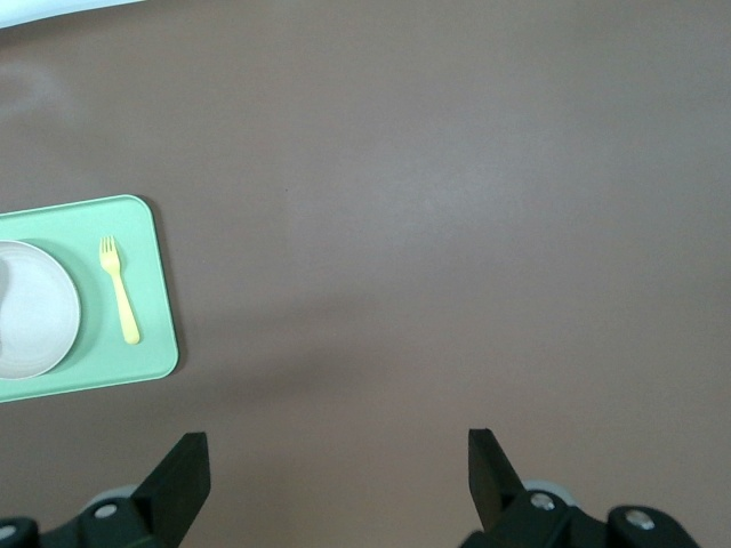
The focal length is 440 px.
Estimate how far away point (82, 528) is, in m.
0.098
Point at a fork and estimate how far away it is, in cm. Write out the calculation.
Location: (107, 248)
Edge pixels: (104, 238), (132, 344)
Size in the image = √((132 - 104)² + (344 - 238)²) = 110 px
True size ≈ 15.6 cm
Distance from the camera = focal length × true size / size in the image = 440 × 15.6 / 110 = 62.4 cm
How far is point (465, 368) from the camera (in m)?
0.640
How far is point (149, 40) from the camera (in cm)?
60.2
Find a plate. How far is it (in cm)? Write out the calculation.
Location: (39, 297)
Edge pixels: (39, 249), (39, 373)
Size in the image = 373 - 249 = 124 px
True size ≈ 17.6 cm
Distance from the camera = focal length × true size / size in the image = 440 × 17.6 / 124 = 62.5 cm
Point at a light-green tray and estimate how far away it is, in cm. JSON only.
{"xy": [66, 231], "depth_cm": 62.1}
